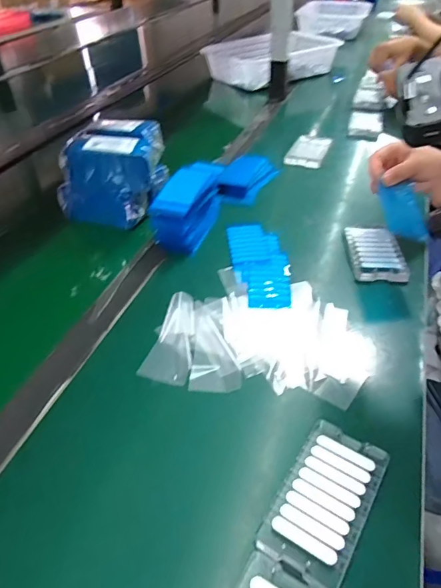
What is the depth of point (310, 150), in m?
0.851
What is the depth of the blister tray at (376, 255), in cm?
60.7
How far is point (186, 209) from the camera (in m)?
0.619
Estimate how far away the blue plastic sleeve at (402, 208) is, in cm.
57.3
